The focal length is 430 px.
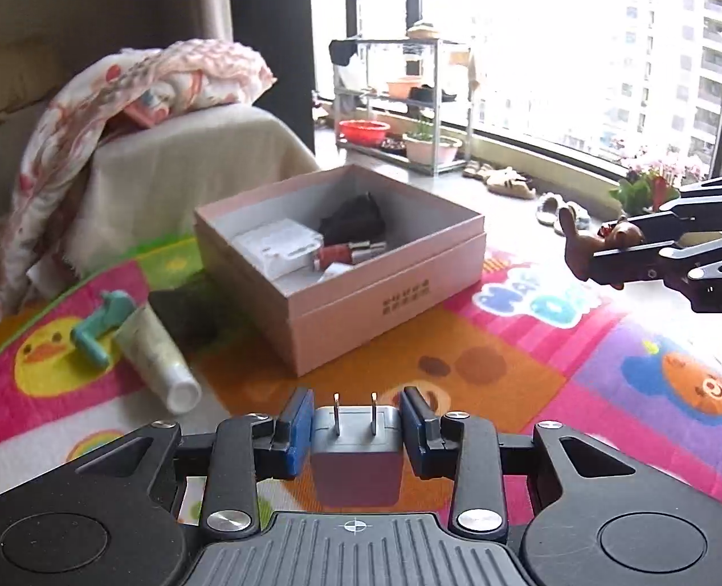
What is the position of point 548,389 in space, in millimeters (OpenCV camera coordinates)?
(133, 68, 276)

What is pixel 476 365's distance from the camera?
0.992 ft

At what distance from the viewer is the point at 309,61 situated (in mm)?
1069

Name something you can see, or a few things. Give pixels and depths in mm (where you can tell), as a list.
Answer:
- white charger (281,248): 402 mm
- teal plastic handle (99,330): 327 mm
- white cream tube (156,359): 274 mm
- pink box (381,310): 319 mm
- red tube (346,254)
- shelf rack (403,100): 2234 mm

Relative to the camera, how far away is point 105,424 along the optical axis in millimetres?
251

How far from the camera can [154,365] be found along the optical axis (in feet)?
0.88

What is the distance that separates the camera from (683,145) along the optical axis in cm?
155.9

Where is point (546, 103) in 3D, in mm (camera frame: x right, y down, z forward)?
(1077, -1094, 2119)

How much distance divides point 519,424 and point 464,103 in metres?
2.36

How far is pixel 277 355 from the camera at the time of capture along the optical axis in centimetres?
31.7

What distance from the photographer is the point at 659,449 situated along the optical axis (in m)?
0.21

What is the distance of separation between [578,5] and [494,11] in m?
0.56

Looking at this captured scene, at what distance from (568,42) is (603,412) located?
2.37 meters

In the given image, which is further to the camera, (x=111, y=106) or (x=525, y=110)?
(x=525, y=110)

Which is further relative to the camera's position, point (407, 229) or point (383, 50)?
point (383, 50)

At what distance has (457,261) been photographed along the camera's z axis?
35.4cm

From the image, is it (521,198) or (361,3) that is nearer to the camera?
(521,198)

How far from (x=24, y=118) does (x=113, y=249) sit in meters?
0.69
